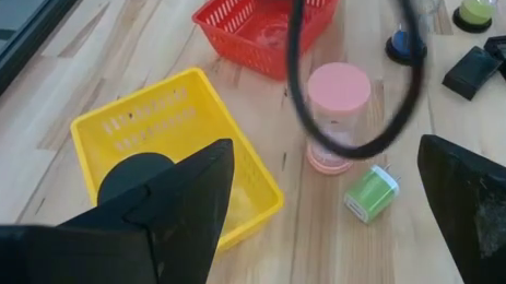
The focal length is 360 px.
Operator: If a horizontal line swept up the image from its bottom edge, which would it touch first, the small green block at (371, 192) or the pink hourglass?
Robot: the small green block
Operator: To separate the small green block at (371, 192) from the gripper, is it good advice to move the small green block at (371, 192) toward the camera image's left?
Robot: no
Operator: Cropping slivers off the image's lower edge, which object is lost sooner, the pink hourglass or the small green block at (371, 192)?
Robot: the small green block
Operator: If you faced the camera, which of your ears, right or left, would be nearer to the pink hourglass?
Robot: left
